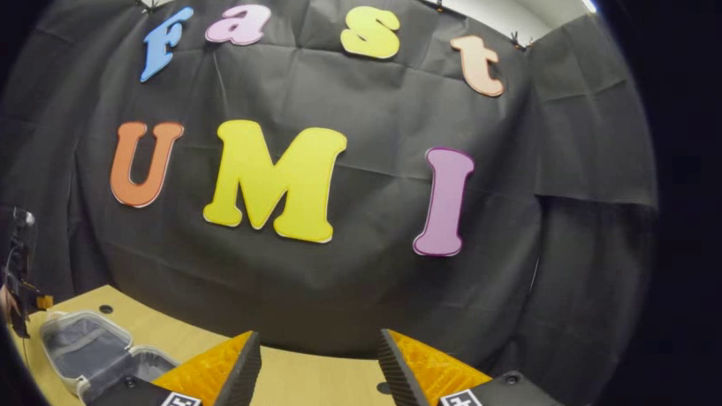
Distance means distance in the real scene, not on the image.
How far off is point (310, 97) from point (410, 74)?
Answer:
32.2 cm
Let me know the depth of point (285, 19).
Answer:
80.1 cm
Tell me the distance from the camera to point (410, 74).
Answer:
82.1 cm
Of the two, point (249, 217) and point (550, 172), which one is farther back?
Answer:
Point (550, 172)
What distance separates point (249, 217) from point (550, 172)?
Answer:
103.2 cm
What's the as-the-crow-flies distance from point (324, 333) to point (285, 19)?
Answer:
118.3 cm
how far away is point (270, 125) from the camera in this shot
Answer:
77.0 cm
